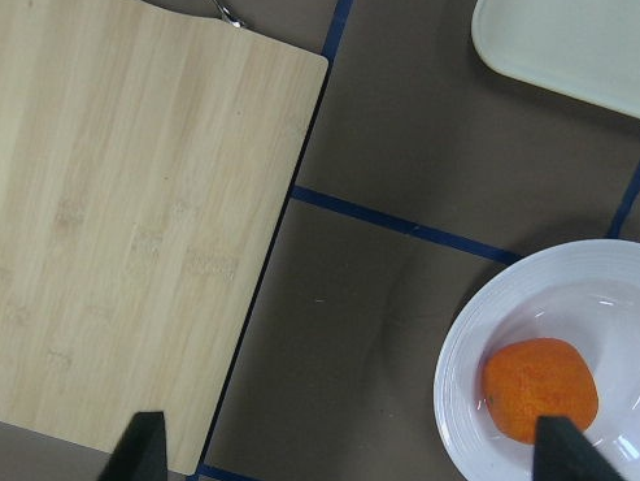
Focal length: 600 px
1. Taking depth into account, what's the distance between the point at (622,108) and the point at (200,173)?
13.8 in
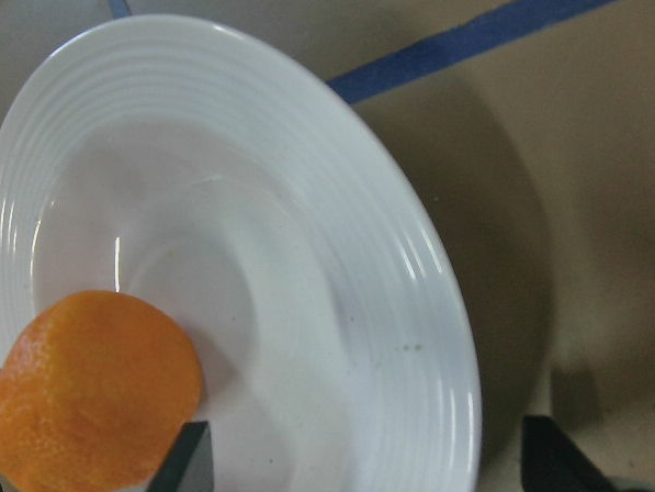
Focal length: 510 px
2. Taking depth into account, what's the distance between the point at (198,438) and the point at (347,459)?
2.4 in
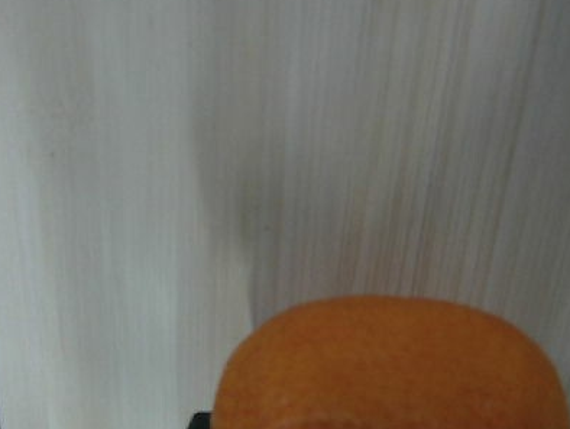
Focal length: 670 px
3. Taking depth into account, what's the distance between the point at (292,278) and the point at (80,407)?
3.3 in
